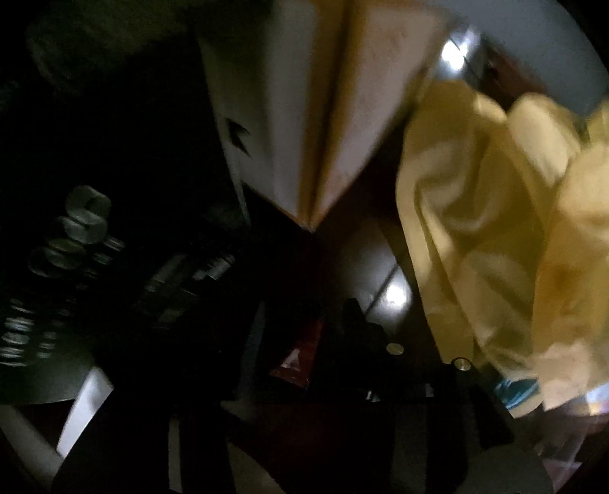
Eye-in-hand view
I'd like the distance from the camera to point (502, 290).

9.1cm

